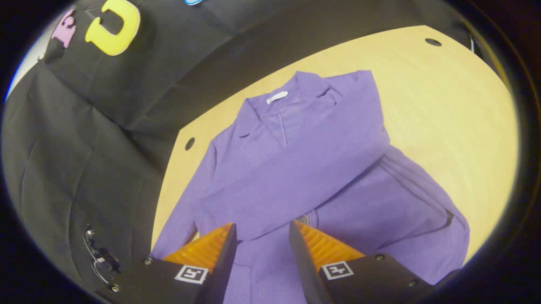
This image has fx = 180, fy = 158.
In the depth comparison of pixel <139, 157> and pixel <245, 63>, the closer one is pixel <245, 63>.
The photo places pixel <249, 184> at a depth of 11.4 inches.
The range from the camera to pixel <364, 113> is 8.4 inches.
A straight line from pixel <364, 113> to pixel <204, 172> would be 15.0 inches long.
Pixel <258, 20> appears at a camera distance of 13.0 inches.
